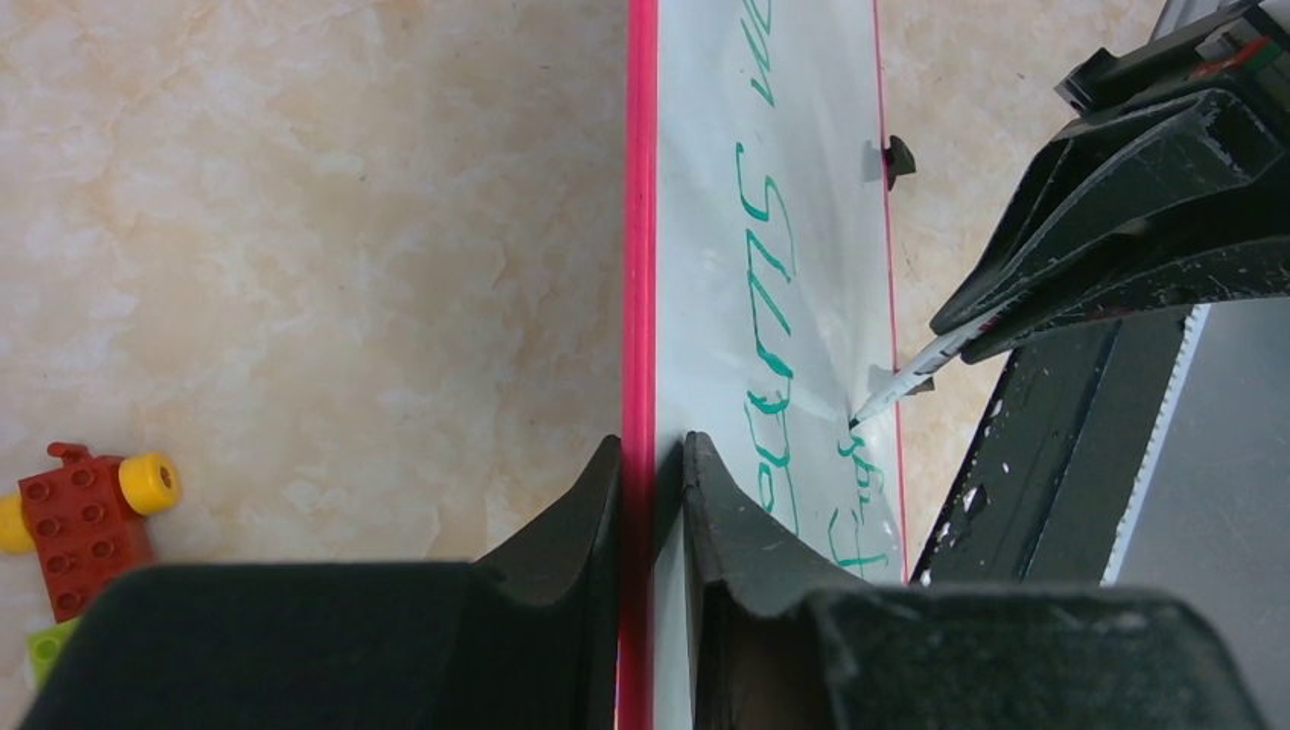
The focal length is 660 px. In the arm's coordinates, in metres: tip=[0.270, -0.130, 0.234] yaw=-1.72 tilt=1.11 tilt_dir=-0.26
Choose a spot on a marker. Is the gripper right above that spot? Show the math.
Marker: at (946, 345)
Spot straight below the gripper: (656, 450)
Gap right in the image ≈ 0.128 m
Gap up in the image ≈ 0.049 m
Image right, in the arm's axes = (cos(yaw), sin(yaw)) = (cos(-1.72), sin(-1.72)) = (-0.149, -0.989)
Image up, in the arm's axes = (-sin(yaw), cos(yaw)) = (0.989, -0.149)
Move = gap right * image right + gap up * image up = 0.128 * (-0.149, -0.989) + 0.049 * (0.989, -0.149) = (0.029, -0.134) m
New position = tip + move = (0.270, -0.130) + (0.029, -0.134) = (0.299, -0.264) m
Length of the move = sqrt(0.029^2 + (-0.134)^2) = 0.137 m
Lined up (within 0.02 m)? 0.137 >= 0.02, so no
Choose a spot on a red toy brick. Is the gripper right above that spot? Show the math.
Red toy brick: at (82, 520)
Spot straight below the gripper: (656, 450)
Gap right in the image ≈ -0.211 m
Gap up in the image ≈ -0.017 m
Image right, in the arm's axes = (cos(yaw), sin(yaw)) = (cos(-1.72), sin(-1.72)) = (-0.149, -0.989)
Image up, in the arm's axes = (-sin(yaw), cos(yaw)) = (0.989, -0.149)
Move = gap right * image right + gap up * image up = -0.211 * (-0.149, -0.989) + (-0.017) * (0.989, -0.149) = (0.015, 0.211) m
New position = tip + move = (0.270, -0.130) + (0.015, 0.211) = (0.285, 0.081) m
Length of the move = sqrt(0.015^2 + 0.211^2) = 0.212 m
Lined up (within 0.02 m)? 0.212 >= 0.02, so no
